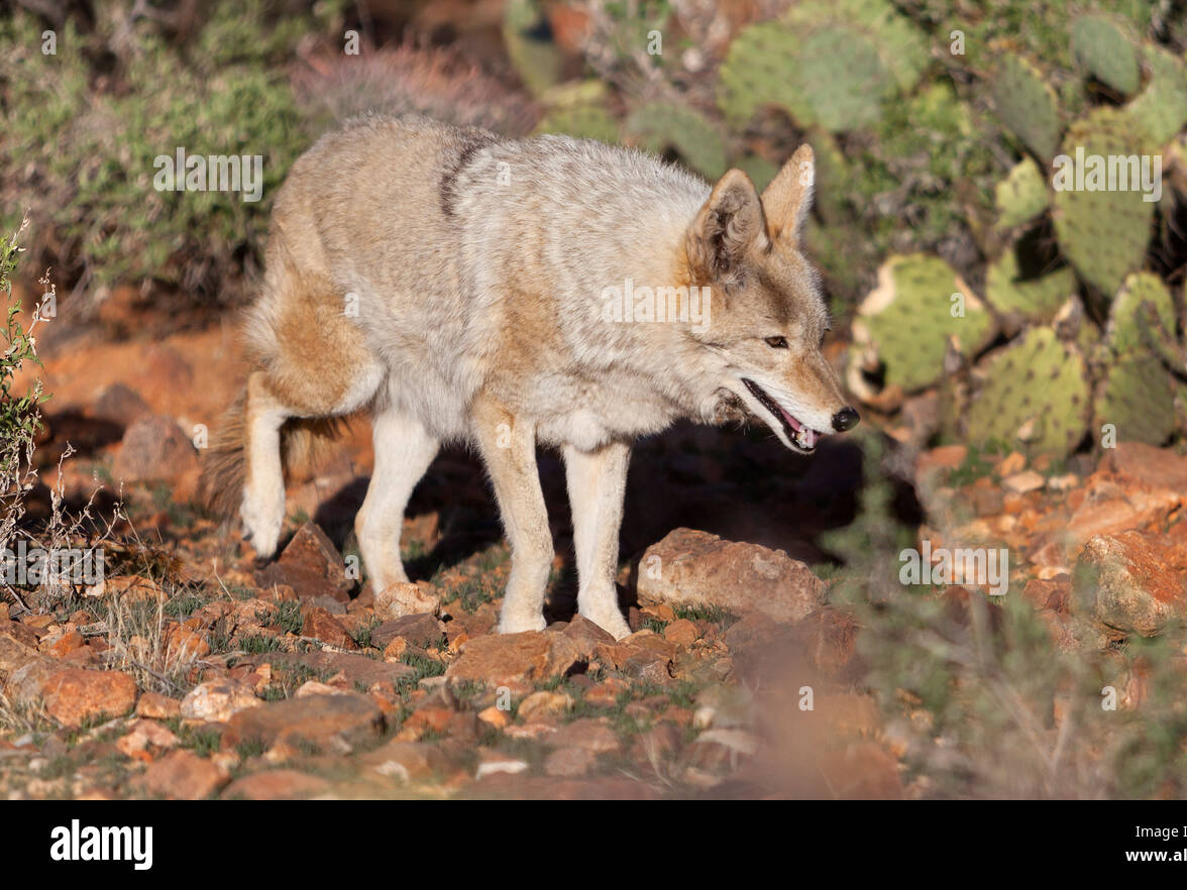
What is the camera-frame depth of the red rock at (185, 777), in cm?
427.0
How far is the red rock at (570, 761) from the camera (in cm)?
455.1
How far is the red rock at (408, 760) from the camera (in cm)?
444.9
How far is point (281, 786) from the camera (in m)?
4.242
